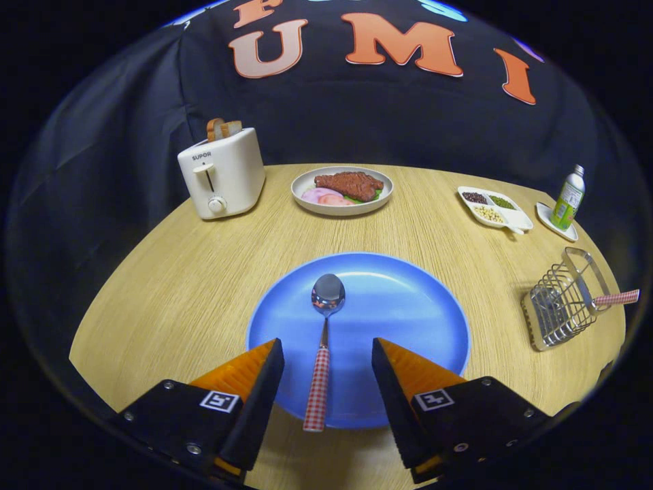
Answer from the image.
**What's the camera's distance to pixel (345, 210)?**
0.348 meters.

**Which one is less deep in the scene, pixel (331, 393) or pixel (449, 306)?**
Pixel (331, 393).

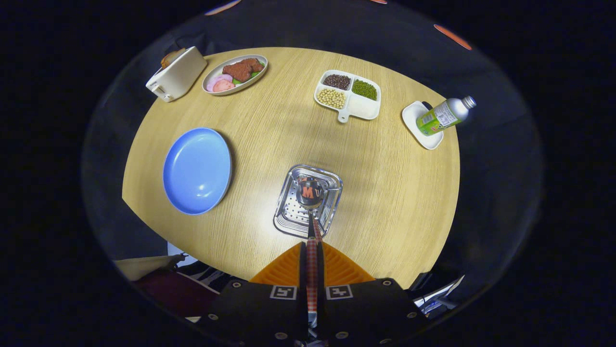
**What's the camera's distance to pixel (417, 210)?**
0.297 meters.

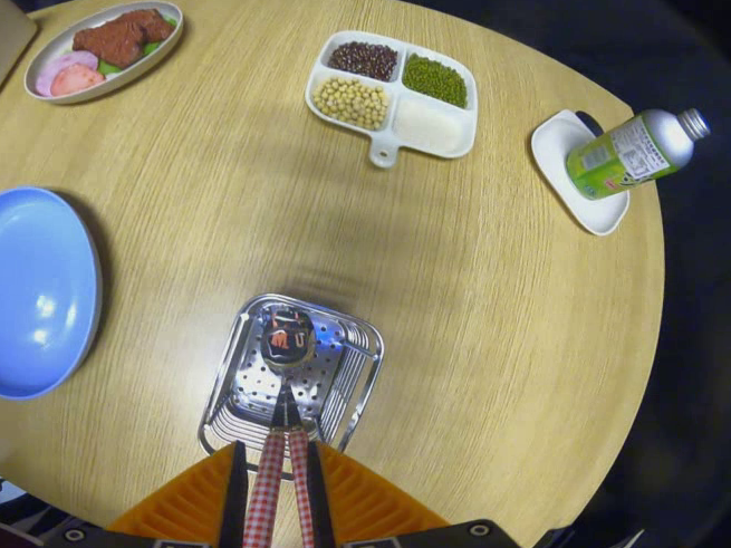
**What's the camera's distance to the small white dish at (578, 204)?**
0.318 meters.

